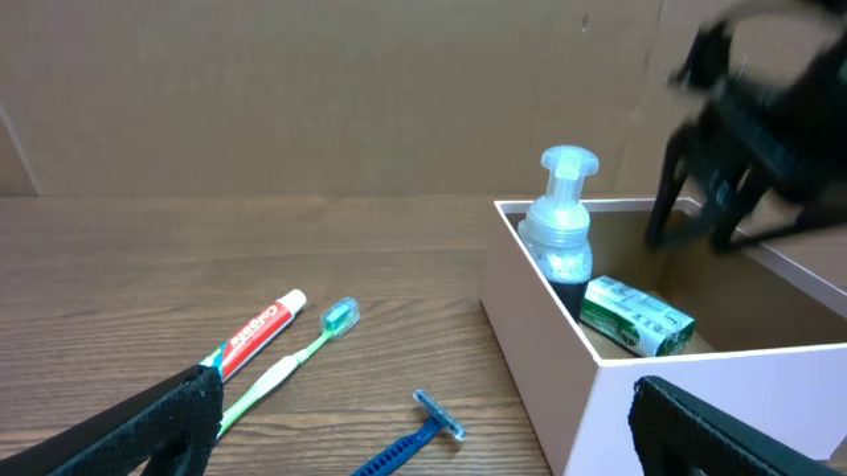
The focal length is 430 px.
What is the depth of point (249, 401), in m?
0.287
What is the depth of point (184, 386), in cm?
8.2
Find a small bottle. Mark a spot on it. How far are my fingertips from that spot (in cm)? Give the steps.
Where the fingertips would meet: at (421, 391), depth ≈ 9.5 cm
Small bottle: at (553, 226), depth ≈ 27.8 cm
Forward = object depth − fingertip depth = 27.8 − 9.5 = 18.3 cm
Right of the fingertips ≈ 8.4 cm
Down from the fingertips ≈ -4.2 cm
Distance = √(forward² + right² + down²) = √(18.3² + 8.4² + (-4.2)²) = 20.6 cm
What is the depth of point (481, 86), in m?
0.557
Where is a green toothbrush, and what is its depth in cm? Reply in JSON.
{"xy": [339, 319], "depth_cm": 35.1}
